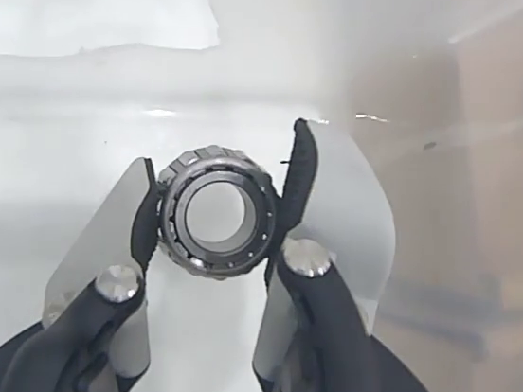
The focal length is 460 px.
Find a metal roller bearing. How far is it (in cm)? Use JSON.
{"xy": [197, 169], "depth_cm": 12.3}
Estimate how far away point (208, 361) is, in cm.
17.3
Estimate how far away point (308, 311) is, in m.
0.08
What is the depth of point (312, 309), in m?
0.08
